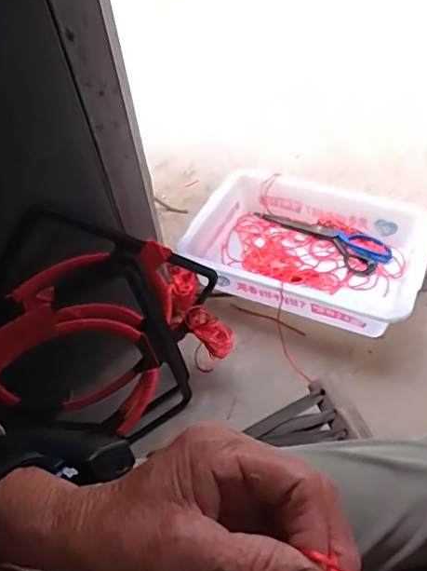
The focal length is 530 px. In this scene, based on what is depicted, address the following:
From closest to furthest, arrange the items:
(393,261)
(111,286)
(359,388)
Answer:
(111,286)
(359,388)
(393,261)

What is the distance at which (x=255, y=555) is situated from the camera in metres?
0.203

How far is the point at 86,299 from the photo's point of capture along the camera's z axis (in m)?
0.678

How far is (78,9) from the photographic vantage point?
0.506m

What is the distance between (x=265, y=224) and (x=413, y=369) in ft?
1.324

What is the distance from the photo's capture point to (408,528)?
1.353 feet

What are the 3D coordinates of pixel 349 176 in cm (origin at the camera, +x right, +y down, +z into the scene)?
(30.3, -24.3, 116.9)

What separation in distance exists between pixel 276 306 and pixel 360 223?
0.839 ft

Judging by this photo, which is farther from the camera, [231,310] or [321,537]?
[231,310]

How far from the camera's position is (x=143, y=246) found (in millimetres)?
698

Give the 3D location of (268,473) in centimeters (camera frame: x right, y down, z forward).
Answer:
(2.2, 7.6, 21.9)

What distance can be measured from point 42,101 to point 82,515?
1.231ft

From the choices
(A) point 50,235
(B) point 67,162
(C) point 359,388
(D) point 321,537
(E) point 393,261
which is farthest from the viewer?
(E) point 393,261

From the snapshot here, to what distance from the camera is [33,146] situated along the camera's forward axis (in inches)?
20.35

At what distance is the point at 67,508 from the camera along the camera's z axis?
237 millimetres

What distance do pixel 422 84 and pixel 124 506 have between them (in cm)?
137.2

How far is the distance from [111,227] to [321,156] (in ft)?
2.283

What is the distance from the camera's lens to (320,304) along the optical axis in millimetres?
882

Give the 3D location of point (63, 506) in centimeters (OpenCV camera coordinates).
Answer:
(-6.6, 9.7, 23.9)

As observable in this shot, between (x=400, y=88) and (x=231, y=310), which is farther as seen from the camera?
(x=400, y=88)

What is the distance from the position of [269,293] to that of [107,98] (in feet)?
1.558

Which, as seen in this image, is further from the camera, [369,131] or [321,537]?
[369,131]

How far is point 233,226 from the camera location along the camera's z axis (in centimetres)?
109.6
